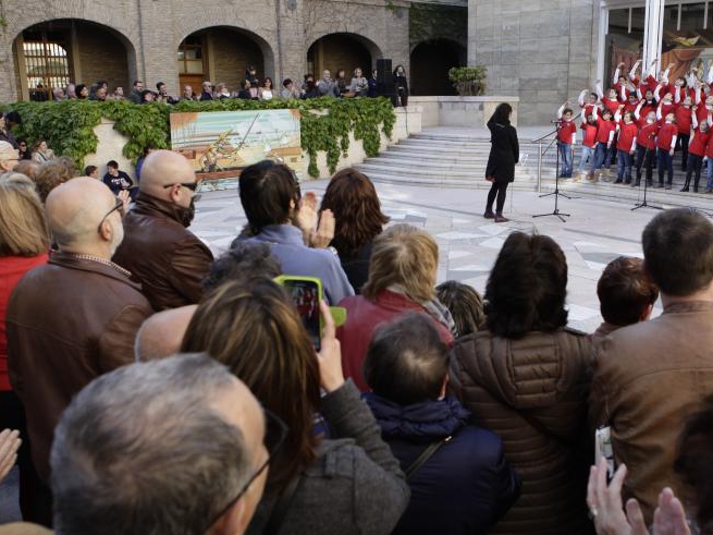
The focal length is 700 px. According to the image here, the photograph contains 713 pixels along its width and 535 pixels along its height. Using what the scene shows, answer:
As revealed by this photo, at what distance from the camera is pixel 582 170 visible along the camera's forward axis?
45.8 ft

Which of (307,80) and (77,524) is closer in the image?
(77,524)

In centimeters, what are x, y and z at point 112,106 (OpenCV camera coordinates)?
(-441, -294, 1334)

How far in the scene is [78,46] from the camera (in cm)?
2150

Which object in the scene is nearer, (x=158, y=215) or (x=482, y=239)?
(x=158, y=215)

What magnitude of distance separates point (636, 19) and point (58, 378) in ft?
66.4

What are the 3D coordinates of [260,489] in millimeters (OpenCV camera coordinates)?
(-163, 383, 1237)

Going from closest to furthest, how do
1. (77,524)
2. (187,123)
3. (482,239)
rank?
(77,524) < (482,239) < (187,123)

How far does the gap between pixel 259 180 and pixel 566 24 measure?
19.4m

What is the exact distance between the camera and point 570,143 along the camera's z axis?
13.2m

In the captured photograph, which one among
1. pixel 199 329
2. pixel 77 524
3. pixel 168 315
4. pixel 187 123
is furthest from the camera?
pixel 187 123

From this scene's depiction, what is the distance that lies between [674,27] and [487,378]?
18.9m

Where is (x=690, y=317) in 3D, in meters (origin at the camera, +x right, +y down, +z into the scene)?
(0.96, 0.14, 1.95)

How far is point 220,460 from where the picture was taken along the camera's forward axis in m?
1.09

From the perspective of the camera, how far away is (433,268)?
9.41ft

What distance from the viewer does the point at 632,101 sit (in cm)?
1287

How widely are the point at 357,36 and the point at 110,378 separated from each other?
25.5 meters

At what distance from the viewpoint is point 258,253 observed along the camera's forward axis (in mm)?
2410

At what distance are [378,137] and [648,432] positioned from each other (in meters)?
15.6

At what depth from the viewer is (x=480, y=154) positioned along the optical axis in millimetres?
15287

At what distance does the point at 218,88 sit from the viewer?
18926mm

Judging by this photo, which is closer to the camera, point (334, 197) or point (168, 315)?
point (168, 315)

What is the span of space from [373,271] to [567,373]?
950 mm
